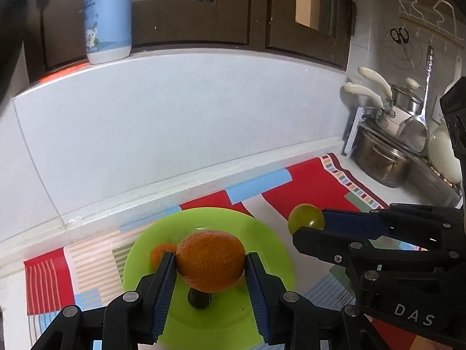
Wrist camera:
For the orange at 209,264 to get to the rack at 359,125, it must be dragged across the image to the right.
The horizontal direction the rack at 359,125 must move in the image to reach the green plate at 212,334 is left.
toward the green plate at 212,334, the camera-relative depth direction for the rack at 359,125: closer
